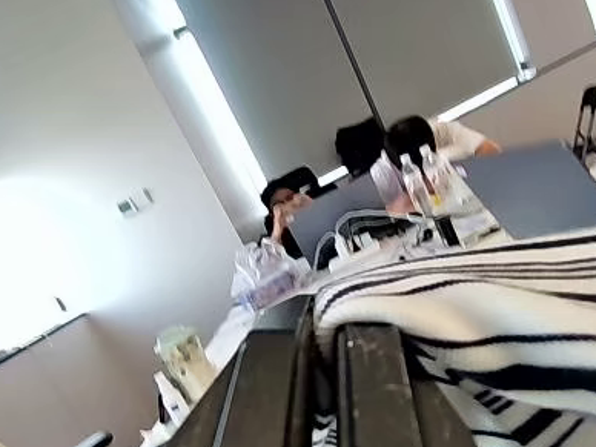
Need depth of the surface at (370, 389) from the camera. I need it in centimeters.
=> I'd say 6.2 centimeters.
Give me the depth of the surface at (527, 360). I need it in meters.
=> The surface at (527, 360) sits about 0.077 meters away.
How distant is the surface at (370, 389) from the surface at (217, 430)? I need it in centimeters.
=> approx 2.1 centimeters
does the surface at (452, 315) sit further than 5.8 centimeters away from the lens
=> yes
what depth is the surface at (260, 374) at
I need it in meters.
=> Estimated at 0.067 meters.
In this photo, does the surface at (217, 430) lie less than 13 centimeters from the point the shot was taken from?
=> yes
